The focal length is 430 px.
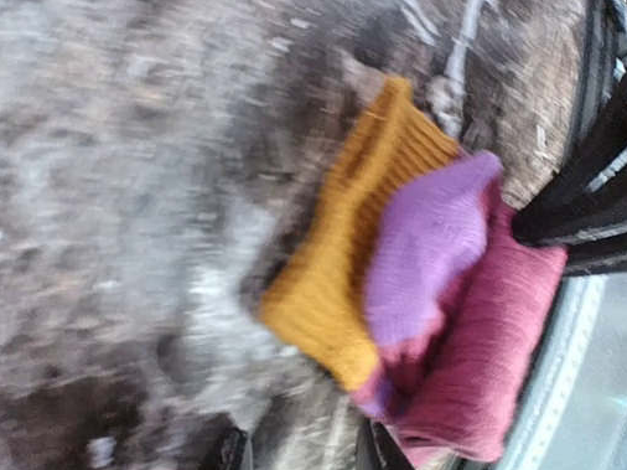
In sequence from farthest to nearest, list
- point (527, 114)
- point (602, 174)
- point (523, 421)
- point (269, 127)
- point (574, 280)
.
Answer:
point (574, 280), point (523, 421), point (527, 114), point (602, 174), point (269, 127)

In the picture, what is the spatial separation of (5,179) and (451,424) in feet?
0.369

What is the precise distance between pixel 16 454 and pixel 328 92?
0.367 ft

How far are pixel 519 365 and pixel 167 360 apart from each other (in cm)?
9.1

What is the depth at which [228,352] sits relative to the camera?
0.094 metres

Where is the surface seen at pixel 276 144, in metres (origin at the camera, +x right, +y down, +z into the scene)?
(-0.008, -0.021, 0.096)

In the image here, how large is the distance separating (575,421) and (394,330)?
0.269m

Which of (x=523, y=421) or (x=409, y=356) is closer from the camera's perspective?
(x=409, y=356)

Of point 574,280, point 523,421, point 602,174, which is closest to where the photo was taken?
point 602,174

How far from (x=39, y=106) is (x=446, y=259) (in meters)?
0.104

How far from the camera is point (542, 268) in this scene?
0.116m

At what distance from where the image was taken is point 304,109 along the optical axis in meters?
0.100

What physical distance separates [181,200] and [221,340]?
32mm

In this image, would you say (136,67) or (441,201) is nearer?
(136,67)

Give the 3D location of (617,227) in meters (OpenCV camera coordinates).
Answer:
(0.086, -0.001, 0.100)

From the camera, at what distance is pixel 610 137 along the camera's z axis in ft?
0.384

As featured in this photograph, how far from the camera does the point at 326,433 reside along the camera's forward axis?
114 mm

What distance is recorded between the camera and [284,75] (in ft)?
0.314

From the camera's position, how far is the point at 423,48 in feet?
0.410

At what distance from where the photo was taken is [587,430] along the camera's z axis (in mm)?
299

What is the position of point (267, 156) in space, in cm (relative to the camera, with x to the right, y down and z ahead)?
(-1.1, -1.8, 9.5)

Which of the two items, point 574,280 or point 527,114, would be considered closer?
point 527,114

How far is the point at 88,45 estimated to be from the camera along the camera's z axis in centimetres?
6.9
